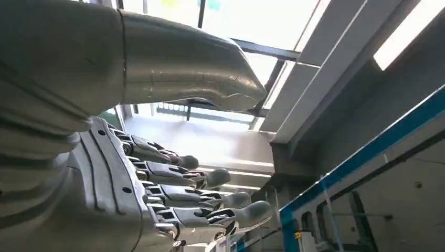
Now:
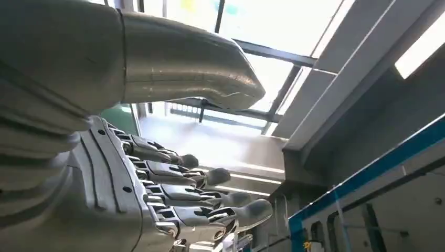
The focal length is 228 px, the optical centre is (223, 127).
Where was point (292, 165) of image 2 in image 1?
[281, 158]
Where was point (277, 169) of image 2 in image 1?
[267, 163]
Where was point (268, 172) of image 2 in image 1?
[258, 166]
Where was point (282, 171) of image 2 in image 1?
[271, 164]
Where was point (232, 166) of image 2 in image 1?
[223, 162]
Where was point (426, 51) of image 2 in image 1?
[402, 43]
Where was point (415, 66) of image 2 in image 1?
[393, 58]
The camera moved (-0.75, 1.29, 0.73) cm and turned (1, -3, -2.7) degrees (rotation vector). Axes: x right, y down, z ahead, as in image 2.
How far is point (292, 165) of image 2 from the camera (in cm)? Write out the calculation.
Match in image 1: (281, 158)
Lens distortion: small
Corrected for the turn = (281, 158) rotated by (-1, 3, 2.7) degrees = (292, 166)
Disparity in y = 166 - 165 = 1 px, too small to triangulate
Depth ≈ 582.7 cm
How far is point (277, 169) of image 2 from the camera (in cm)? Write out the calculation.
Match in image 1: (267, 163)
Lens distortion: small
Corrected for the turn = (267, 163) rotated by (-1, 3, 2.7) degrees = (278, 170)
Disparity in x = 278 - 277 = 1 px, too small to triangulate
Depth ≈ 569.4 cm
